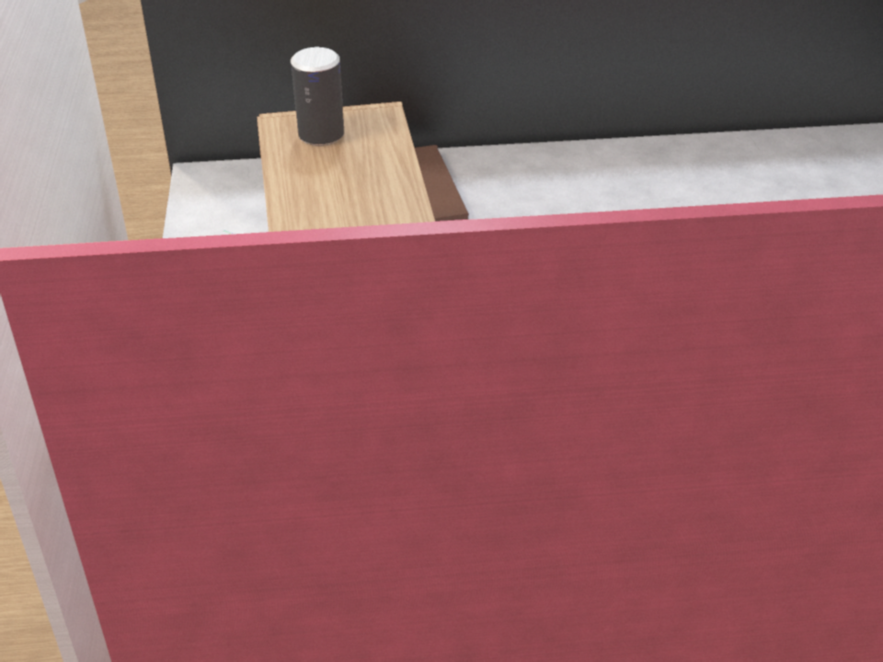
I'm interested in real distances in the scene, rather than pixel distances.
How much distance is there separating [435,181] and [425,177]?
22mm

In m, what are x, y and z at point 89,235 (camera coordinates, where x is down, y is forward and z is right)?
(-0.157, 1.995, -0.579)

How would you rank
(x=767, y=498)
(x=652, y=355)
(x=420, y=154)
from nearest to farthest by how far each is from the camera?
(x=652, y=355) < (x=767, y=498) < (x=420, y=154)

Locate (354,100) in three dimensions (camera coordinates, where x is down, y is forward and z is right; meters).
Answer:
(-0.417, 2.192, -0.157)

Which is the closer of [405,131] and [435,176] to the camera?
[405,131]

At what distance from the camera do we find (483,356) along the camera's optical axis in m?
1.230

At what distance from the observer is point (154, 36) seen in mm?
2079

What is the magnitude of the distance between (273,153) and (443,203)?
44.5cm

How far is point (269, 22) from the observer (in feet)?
6.834

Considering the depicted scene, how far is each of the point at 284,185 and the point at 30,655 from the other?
1401mm

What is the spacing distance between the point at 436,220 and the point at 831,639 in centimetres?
90.3

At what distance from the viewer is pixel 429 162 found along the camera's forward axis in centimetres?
216.8

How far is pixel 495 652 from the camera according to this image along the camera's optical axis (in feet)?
5.073

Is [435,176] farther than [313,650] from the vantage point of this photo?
Yes

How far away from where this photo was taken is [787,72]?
7.347ft

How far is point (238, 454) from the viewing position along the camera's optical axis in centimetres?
128.4

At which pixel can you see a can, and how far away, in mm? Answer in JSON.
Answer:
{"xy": [318, 96], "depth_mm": 1649}

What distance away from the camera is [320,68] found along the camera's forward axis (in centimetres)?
162.6
